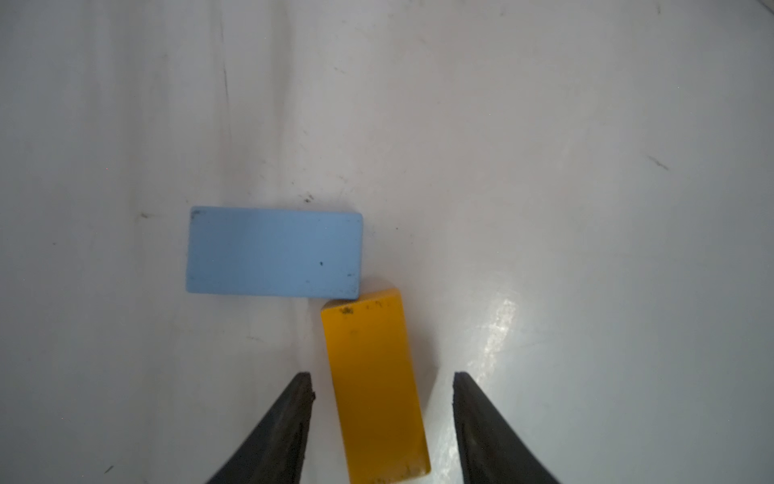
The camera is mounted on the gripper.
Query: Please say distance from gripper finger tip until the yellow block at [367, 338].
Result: 18 mm
